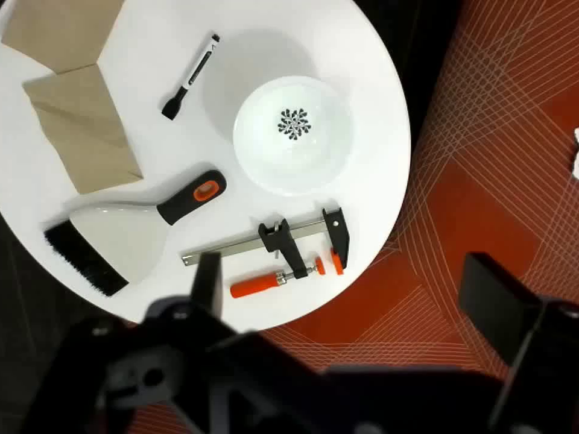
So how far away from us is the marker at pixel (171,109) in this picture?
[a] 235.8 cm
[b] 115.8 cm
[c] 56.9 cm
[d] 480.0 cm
c
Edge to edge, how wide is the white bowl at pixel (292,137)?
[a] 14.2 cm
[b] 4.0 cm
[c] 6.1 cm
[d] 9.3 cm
a
